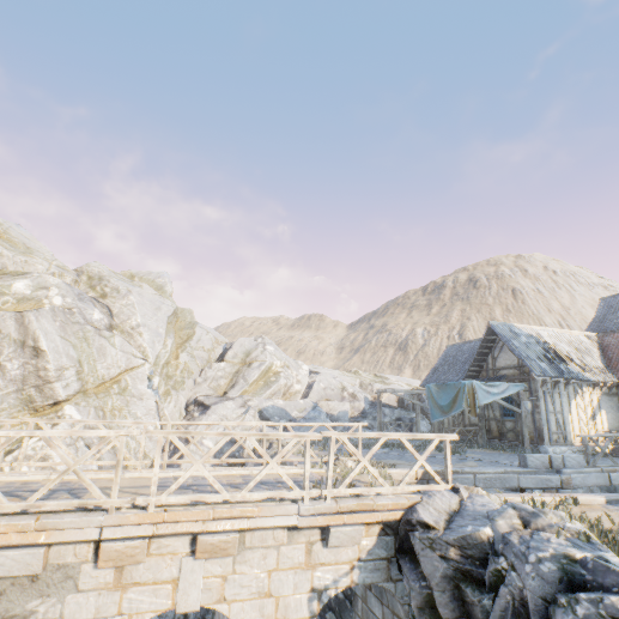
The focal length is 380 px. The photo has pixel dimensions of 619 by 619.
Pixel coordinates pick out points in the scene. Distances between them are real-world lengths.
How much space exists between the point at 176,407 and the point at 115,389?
148 inches

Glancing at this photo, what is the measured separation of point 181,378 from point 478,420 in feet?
61.9

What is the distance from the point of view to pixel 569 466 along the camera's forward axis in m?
11.9

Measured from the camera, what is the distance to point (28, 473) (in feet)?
29.3

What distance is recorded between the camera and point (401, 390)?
2388 cm

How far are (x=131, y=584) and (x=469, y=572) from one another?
5094 mm

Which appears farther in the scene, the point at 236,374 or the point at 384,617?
the point at 236,374

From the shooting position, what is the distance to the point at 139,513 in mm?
5979

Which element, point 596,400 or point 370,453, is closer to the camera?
point 370,453

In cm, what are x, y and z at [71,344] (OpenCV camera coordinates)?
(-1340, 198, 2196)

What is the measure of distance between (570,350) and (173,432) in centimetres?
2135

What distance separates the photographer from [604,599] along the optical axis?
3.89 metres

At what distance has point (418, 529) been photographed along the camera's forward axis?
6.73 metres

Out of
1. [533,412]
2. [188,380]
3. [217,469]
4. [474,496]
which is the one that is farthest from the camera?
[188,380]

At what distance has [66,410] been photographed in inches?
786

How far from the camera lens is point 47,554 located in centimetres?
573

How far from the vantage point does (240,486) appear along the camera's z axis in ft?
27.5

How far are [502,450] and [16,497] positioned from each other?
61.7 ft

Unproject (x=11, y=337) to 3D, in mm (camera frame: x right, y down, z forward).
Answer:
(-15311, 1435, 20117)

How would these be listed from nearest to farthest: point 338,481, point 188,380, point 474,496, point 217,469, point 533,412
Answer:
1. point 474,496
2. point 338,481
3. point 217,469
4. point 533,412
5. point 188,380

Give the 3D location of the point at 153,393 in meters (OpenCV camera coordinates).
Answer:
(-9.59, 5.20, 24.02)

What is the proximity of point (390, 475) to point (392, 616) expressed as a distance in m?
3.39

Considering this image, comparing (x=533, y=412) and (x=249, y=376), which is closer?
(x=533, y=412)
